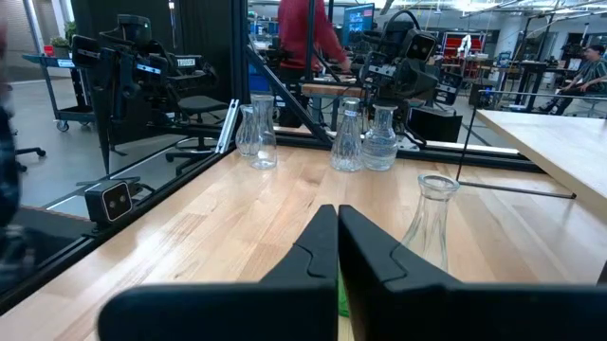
Question: What's the distance from my viewpoint to pixel 601,194 (mm)? A rough figure will do.
Answer: 224 millimeters, roughly.

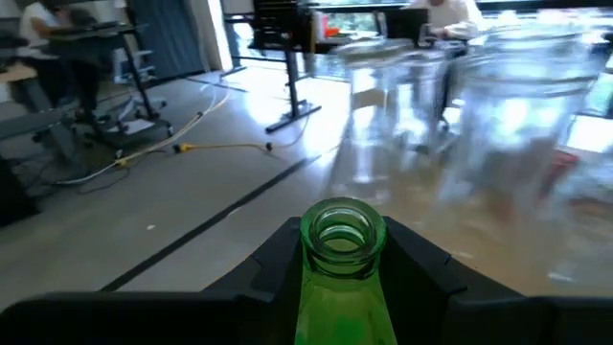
Question: What's the distance from my viewpoint to pixel 28,107 (mm)? A rough figure will do.
Answer: 2196 millimeters, roughly.

